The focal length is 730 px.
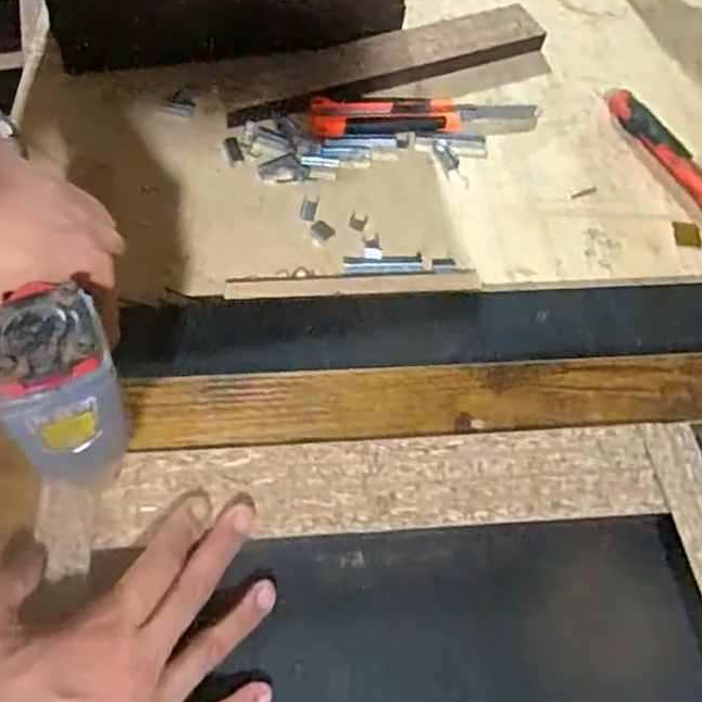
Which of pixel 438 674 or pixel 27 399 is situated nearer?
pixel 27 399

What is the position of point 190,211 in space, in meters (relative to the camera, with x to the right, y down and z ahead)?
(-0.124, -0.108, 0.544)

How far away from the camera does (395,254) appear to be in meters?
0.543

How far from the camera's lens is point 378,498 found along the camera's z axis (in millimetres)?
421

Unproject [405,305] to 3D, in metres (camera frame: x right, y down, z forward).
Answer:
(0.037, -0.034, 0.516)

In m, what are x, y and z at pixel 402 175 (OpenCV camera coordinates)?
(0.042, -0.146, 0.590)

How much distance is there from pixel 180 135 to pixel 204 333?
191 mm

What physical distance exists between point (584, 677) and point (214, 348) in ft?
0.903

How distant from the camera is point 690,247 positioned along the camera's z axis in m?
0.581

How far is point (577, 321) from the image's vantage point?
517 millimetres

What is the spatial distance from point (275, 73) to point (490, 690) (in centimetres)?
50.4

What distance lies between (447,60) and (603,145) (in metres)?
0.157

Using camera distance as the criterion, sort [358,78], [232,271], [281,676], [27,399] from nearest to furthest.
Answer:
[27,399]
[281,676]
[232,271]
[358,78]

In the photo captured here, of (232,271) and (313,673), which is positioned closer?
(313,673)

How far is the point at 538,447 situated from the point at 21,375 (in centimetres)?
29.1

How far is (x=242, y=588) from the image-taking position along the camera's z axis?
0.411 m

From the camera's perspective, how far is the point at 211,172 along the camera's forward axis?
563mm

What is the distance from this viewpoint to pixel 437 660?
41.4cm

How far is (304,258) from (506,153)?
208 mm

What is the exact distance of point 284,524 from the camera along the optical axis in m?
0.408

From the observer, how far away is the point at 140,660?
34.8 centimetres

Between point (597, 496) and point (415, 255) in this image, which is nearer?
point (597, 496)

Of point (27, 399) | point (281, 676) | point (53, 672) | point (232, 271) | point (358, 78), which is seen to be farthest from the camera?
point (358, 78)
